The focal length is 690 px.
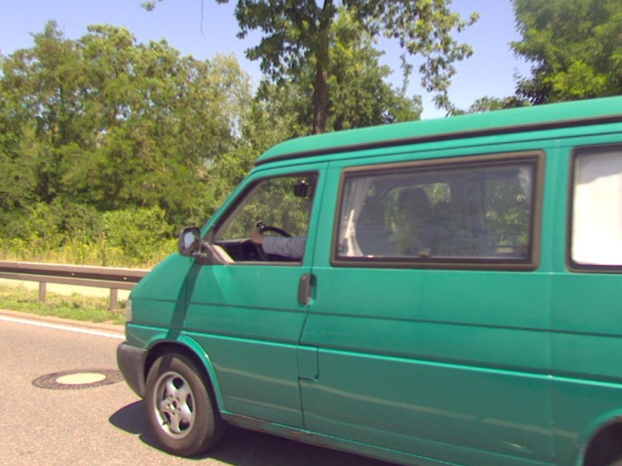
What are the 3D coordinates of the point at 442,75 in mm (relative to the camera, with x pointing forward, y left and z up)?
(8243, -1593, 1850)

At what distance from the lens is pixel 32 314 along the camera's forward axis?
10828mm

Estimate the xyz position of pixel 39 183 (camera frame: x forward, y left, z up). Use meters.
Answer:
(34.18, 13.30, 2.38)

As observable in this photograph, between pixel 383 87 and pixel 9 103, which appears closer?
pixel 383 87

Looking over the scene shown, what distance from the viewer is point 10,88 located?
34.9 meters

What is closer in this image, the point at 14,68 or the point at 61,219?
the point at 61,219

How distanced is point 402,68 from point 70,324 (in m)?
5.84

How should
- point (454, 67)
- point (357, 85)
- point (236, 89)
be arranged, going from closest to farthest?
point (454, 67)
point (357, 85)
point (236, 89)

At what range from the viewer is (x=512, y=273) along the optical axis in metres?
2.90

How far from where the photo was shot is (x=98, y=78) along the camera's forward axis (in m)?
32.0

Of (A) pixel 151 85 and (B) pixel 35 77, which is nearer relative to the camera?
(A) pixel 151 85

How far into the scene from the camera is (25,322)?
10.5 m

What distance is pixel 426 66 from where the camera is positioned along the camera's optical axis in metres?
8.10

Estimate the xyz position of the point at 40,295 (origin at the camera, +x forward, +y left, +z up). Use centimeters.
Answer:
(1393, 538, -120)

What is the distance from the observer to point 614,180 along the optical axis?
271 centimetres

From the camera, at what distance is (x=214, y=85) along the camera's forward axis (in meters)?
36.8

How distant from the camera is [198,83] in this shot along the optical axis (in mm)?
39522

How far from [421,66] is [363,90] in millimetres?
17595

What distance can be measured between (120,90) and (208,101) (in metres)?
4.01

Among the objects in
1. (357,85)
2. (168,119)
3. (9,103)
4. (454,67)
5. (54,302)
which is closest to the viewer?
(454,67)

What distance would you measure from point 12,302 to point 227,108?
2571 centimetres

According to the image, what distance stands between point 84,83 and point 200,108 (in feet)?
18.5

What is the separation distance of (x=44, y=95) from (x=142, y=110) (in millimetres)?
5427
